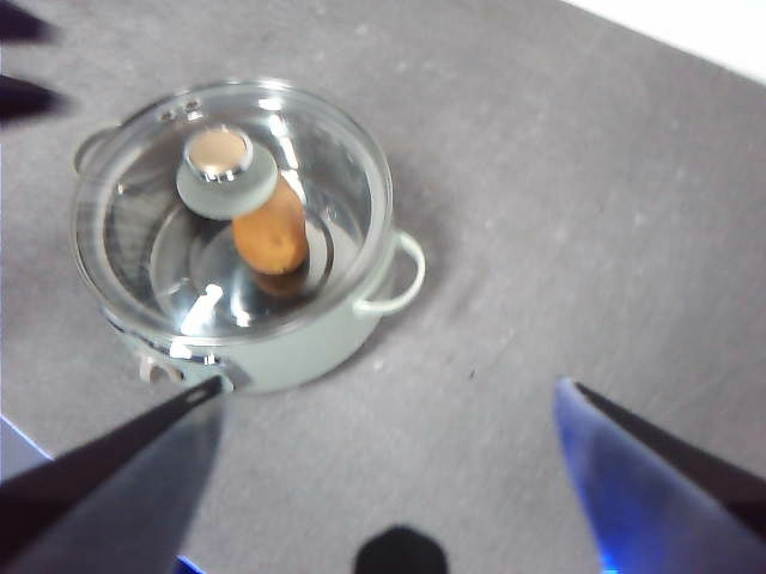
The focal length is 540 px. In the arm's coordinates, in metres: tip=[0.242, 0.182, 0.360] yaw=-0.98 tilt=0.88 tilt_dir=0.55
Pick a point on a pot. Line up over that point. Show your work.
Pot: at (299, 346)
Spot straight below the gripper: (364, 528)
Offset right in the picture ≈ -0.053 m
Offset up in the picture ≈ 0.111 m
Picture right, in the arm's axes = (cos(yaw), sin(yaw)) = (cos(-0.98), sin(-0.98)) = (0.557, -0.830)
Picture up, in the arm's axes = (-sin(yaw), cos(yaw)) = (0.830, 0.557)
Move = offset right · picture right + offset up · picture up = -0.053 · (0.557, -0.830) + 0.111 · (0.830, 0.557) = (0.063, 0.106) m
New position = tip + move = (0.242, 0.182) + (0.063, 0.106) = (0.305, 0.288) m
Distance to move = √(0.063² + 0.106²) = 0.123 m
Lined up already (within 0.02 m)? 0.123 ≥ 0.02, so no
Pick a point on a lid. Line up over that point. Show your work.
Lid: at (334, 154)
Spot straight below the gripper: (364, 528)
Offset right in the picture ≈ -0.039 m
Offset up in the picture ≈ 0.287 m
Picture right, in the arm's axes = (cos(yaw), sin(yaw)) = (cos(-0.98), sin(-0.98)) = (0.557, -0.830)
Picture up, in the arm's axes = (-sin(yaw), cos(yaw)) = (0.830, 0.557)
Move = offset right · picture right + offset up · picture up = -0.039 · (0.557, -0.830) + 0.287 · (0.830, 0.557) = (0.216, 0.192) m
New position = tip + move = (0.242, 0.182) + (0.216, 0.192) = (0.458, 0.374) m
Distance to move = √(0.216² + 0.192²) = 0.289 m
Lined up already (within 0.02 m)? 0.289 ≥ 0.02, so no
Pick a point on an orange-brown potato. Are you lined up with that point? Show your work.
Orange-brown potato: at (272, 237)
Spot straight below the gripper: (364, 528)
Offset right in the picture ≈ -0.085 m
Offset up in the picture ≈ 0.207 m
Picture right, in the arm's axes = (cos(yaw), sin(yaw)) = (cos(-0.98), sin(-0.98)) = (0.557, -0.830)
Picture up, in the arm's axes = (-sin(yaw), cos(yaw)) = (0.830, 0.557)
Move = offset right · picture right + offset up · picture up = -0.085 · (0.557, -0.830) + 0.207 · (0.830, 0.557) = (0.124, 0.186) m
New position = tip + move = (0.242, 0.182) + (0.124, 0.186) = (0.366, 0.368) m
Distance to move = √(0.124² + 0.186²) = 0.224 m
Lined up (within 0.02 m)? 0.224 ≥ 0.02, so no
